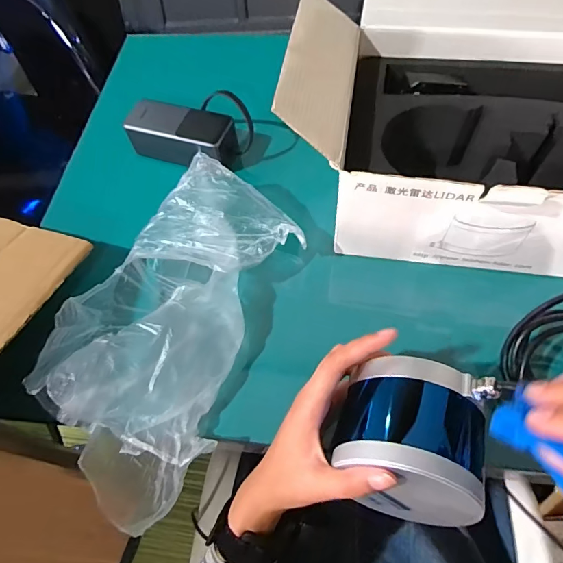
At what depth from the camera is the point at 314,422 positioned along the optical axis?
294 mm

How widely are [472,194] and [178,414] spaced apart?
12.25 inches

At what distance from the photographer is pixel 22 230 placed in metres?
0.437

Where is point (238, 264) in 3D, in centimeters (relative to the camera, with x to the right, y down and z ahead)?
(-4.2, -1.7, 41.2)

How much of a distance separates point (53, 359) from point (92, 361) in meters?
0.033

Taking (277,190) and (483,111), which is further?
(277,190)

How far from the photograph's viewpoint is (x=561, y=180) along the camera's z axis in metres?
0.428

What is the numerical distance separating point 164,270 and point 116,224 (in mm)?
201

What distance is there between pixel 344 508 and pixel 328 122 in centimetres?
40.9

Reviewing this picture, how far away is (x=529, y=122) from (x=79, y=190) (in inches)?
20.99

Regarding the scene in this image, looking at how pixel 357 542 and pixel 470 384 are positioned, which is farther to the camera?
pixel 357 542

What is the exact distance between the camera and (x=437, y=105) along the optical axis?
0.405 metres

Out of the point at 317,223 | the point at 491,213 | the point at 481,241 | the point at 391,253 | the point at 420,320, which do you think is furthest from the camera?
the point at 420,320

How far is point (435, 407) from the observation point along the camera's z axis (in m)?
0.297

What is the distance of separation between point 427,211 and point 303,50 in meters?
0.177

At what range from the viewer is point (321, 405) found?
29.5 cm

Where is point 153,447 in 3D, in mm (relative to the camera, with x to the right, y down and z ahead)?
(-105, 136, 341)

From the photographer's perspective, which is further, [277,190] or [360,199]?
[277,190]

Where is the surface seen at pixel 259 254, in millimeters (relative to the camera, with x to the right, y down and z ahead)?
(-21, -27, 410)

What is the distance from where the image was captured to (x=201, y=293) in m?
0.374

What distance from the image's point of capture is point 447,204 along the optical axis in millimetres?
355

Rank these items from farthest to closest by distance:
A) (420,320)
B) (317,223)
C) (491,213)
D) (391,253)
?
(420,320) → (317,223) → (391,253) → (491,213)

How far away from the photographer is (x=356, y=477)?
0.262 m
